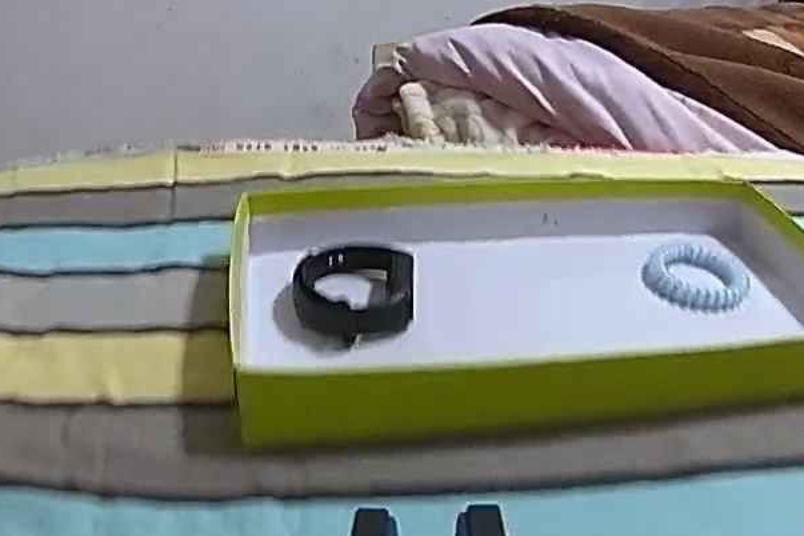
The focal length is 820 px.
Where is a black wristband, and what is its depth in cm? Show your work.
Position in the image: (384, 314)
Opposite edges: (292, 293), (412, 293)
Span in the image = 412 - 292 = 120 px
Physical span: about 5.1 cm
Depth = focal length * physical span / span in the image = 820 * 5.1 / 120 = 34.9 cm
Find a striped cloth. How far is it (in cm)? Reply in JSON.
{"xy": [15, 519], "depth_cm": 24.7}
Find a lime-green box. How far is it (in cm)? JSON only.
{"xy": [370, 392], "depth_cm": 28.0}
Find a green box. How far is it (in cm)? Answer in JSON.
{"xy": [288, 404], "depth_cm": 27.7}
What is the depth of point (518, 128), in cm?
74.9
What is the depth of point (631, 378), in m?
0.296
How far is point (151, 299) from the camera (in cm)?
36.6
